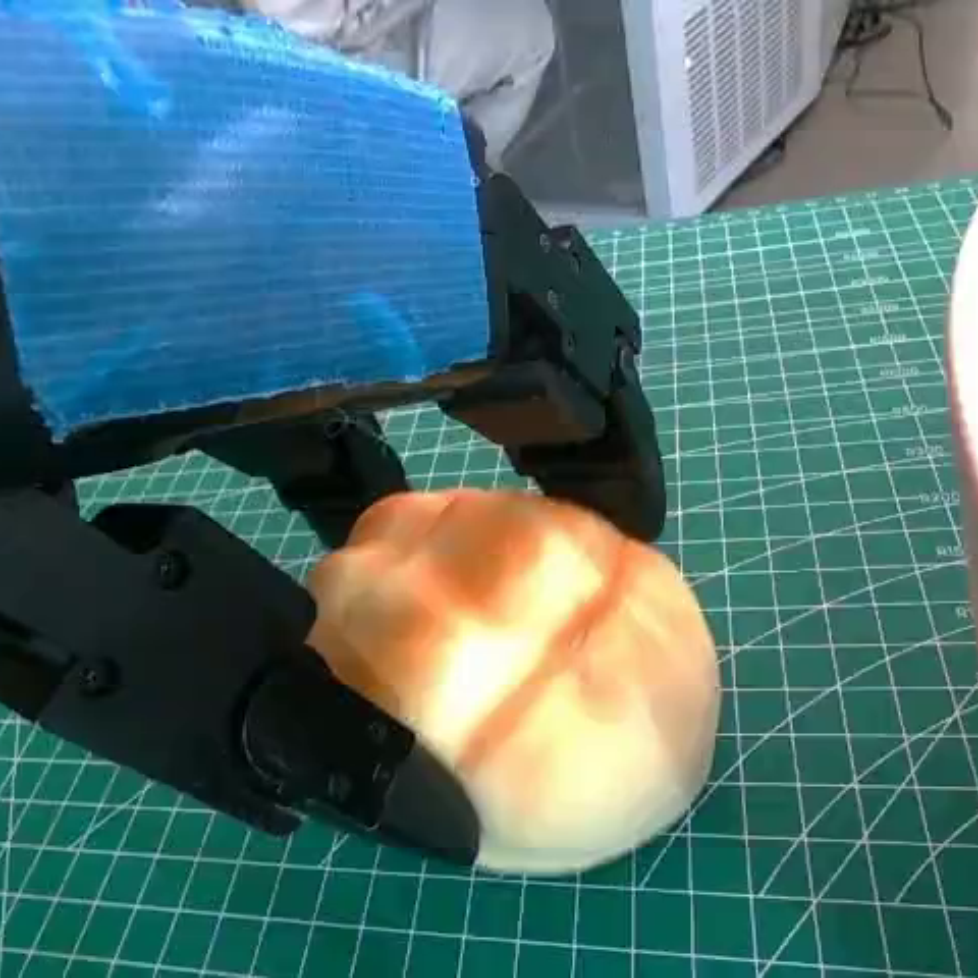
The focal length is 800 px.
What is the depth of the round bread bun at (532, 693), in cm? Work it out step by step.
Physical span: about 6.6 cm
Edges: (450, 489), (601, 863)
Span in the image = sqrt((601 - 450)^2 + (863 - 489)^2) = 403 px
Depth = focal length * physical span / span in the image = 800 * 6.6 / 403 = 13.1 cm
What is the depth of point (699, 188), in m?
1.50
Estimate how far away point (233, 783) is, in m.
0.08
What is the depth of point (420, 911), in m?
0.14
